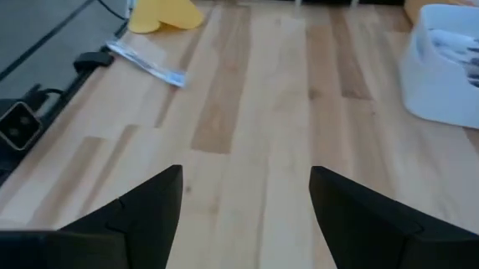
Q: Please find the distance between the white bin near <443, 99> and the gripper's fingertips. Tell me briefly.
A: The white bin near <443, 99> lies roughly 308 mm from the fingertips.
